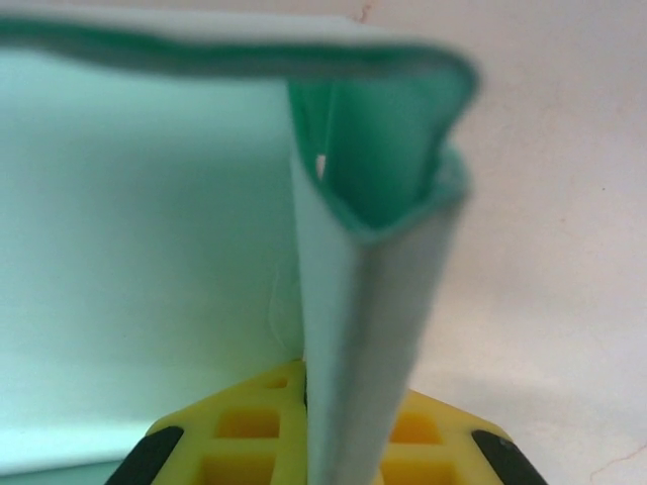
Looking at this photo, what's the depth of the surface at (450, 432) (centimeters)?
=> about 6.2 cm
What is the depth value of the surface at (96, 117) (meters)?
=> about 0.080 m
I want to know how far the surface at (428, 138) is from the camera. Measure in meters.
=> about 0.098 m
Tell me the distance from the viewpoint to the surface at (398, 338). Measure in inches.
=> about 4.0 in
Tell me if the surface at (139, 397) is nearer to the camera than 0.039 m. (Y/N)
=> N
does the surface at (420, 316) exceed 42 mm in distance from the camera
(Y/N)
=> Y
